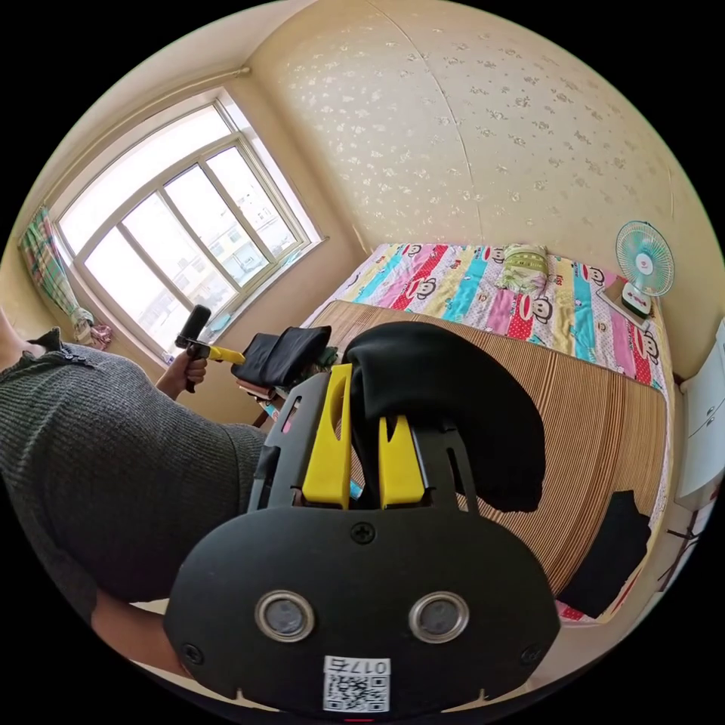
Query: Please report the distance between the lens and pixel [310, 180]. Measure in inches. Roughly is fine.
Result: Around 84 in.
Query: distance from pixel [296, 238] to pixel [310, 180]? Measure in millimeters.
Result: About 863 mm.
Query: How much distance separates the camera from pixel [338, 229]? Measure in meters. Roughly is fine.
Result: 2.69 m from the camera.
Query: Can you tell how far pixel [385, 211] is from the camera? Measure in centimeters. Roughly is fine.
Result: 217 cm.
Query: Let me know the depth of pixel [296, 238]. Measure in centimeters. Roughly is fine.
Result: About 265 cm from the camera.
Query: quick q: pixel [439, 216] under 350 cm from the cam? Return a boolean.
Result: True
